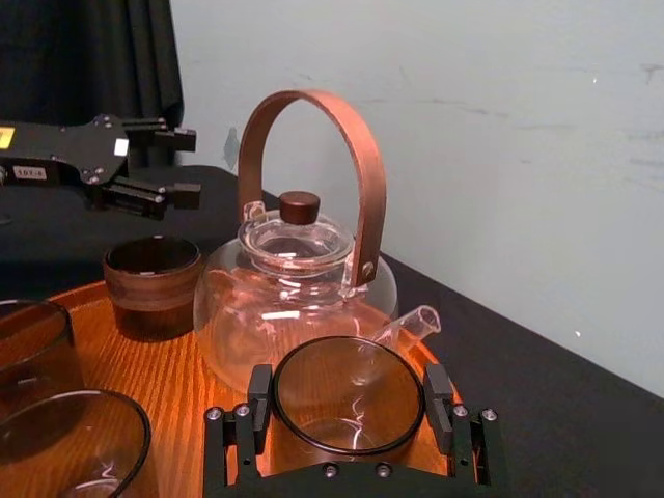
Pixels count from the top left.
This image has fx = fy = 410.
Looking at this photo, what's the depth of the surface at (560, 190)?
~13.5 in
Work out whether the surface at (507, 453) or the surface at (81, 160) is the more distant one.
the surface at (81, 160)
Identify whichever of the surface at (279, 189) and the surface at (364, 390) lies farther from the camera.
the surface at (279, 189)
